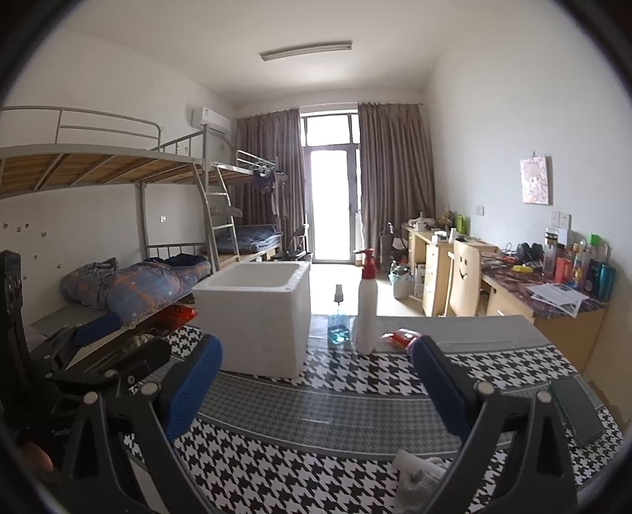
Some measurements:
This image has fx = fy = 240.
What's the camera's distance to the red packet at [403, 337] (m)?
Looks like 0.44 m.
Report the depth value at the surface at [117, 195]. (Unit: m)
Somewhere near 1.75 m.
Tell me the distance from the camera to the white pump bottle at [366, 312]. (Unit: m)
Maybe 0.42 m.
The surface at [280, 244] — depth (m)?
Approximately 3.85 m.
Pick the nearer of the surface at [245, 354] and the small blue spray bottle at [339, 320].
That's the surface at [245, 354].
So how far away from us is the surface at [164, 96] in this picture (m)?
Somewhere near 2.03 m.
Estimate the distance from the camera to the surface at [489, 189]. (Unit: m)
Around 1.62 m.
How far off is the surface at [390, 175] from whoever took this picture (m)?
Somewhere near 3.48 m.
